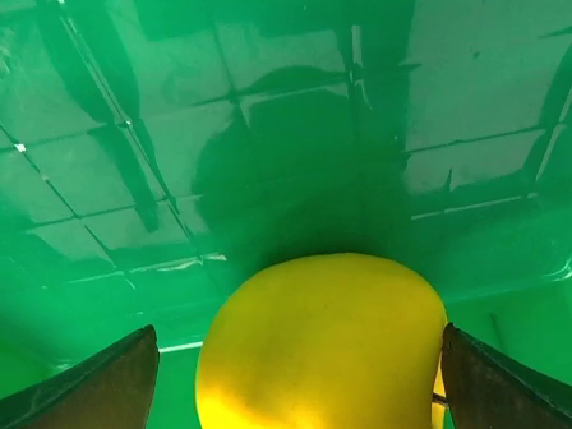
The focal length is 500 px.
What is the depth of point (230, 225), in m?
0.14
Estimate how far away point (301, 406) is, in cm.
12.7
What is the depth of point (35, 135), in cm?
10.9
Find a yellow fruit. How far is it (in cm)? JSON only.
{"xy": [319, 379], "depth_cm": 12.8}
